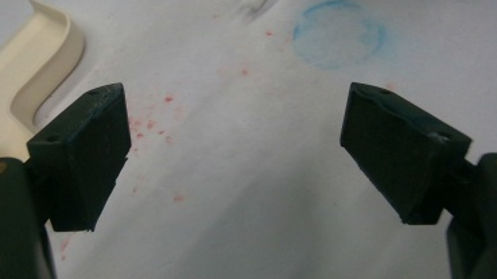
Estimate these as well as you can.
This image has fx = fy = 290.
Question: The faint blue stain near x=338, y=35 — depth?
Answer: 156 millimeters

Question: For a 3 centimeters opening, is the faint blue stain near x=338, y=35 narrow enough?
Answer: no

